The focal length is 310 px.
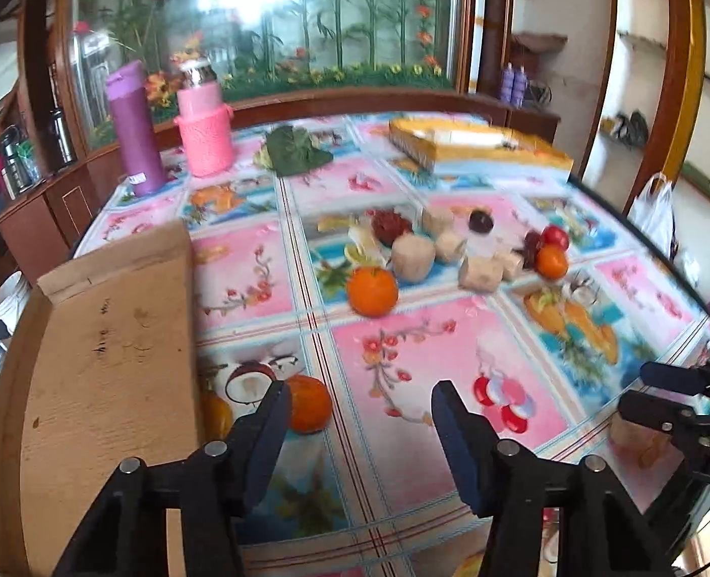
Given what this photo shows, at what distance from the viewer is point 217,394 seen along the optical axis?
0.17 meters

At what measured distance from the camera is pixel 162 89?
893mm

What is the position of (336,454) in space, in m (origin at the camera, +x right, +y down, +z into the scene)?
(-0.011, 0.088, 0.149)

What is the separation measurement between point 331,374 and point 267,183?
0.29 meters

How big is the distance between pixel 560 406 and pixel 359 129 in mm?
547

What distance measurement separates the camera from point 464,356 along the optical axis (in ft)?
0.63

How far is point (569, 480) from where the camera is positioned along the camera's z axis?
0.184ft

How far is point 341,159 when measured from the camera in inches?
17.30

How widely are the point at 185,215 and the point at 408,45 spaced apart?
4.596ft

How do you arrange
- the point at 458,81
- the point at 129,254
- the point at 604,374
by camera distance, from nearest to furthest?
the point at 604,374
the point at 129,254
the point at 458,81

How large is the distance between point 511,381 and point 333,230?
0.678 ft

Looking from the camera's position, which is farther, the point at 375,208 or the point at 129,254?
the point at 375,208

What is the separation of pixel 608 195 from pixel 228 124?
5.145 feet

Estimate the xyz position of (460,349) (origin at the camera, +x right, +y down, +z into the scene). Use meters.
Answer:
(0.071, 0.041, 0.197)

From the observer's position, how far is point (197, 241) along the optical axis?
292mm

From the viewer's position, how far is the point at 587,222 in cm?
34.0

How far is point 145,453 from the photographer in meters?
0.14

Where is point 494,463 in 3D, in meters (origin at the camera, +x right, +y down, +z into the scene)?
(0.037, 0.047, 0.067)

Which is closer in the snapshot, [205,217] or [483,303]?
[483,303]

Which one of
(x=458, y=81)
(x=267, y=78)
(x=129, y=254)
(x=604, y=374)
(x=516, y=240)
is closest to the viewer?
(x=604, y=374)

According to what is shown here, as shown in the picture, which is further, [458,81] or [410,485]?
[458,81]

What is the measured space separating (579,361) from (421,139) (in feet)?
1.12

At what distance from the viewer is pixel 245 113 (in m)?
1.06
